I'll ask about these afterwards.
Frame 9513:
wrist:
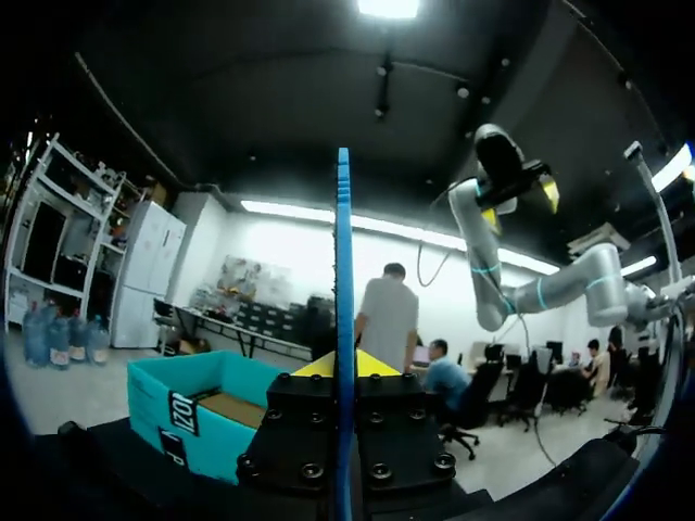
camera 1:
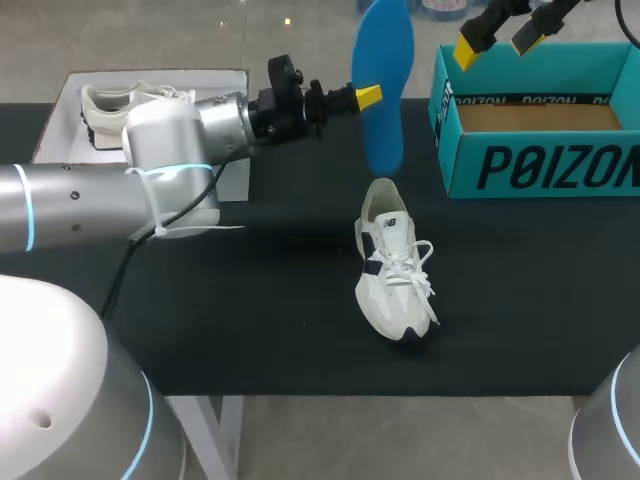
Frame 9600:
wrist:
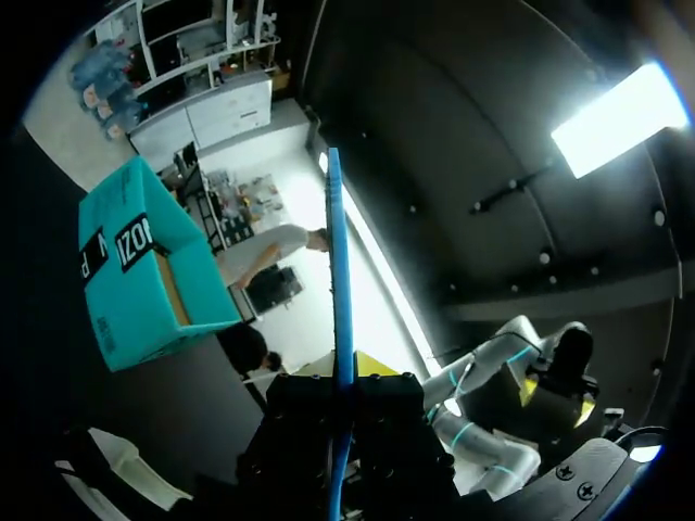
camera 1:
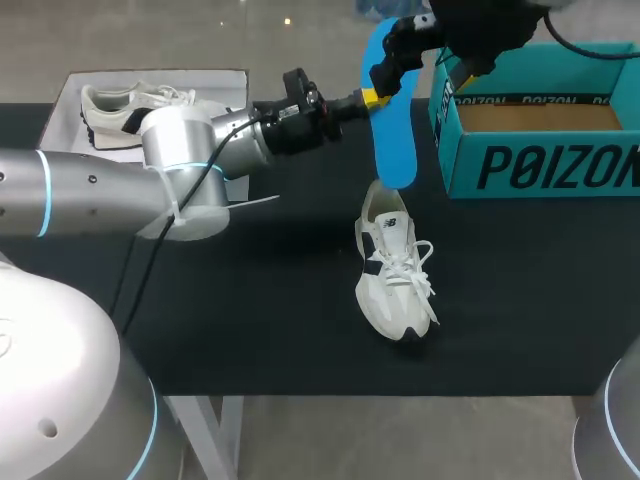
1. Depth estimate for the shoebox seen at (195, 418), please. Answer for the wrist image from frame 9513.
0.22 metres
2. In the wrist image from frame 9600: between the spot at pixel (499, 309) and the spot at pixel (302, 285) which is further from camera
the spot at pixel (302, 285)
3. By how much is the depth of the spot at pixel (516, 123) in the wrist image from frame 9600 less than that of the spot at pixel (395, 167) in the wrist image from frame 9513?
1.63 metres
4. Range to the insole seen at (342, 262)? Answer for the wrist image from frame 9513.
0.10 metres
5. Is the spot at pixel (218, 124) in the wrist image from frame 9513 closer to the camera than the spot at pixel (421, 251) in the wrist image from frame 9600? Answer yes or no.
yes
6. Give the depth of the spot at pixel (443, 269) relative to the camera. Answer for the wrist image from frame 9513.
3.33 metres
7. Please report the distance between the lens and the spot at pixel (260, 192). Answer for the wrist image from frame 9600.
3.27 metres
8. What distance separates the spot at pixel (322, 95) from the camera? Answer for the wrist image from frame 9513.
1.94 metres
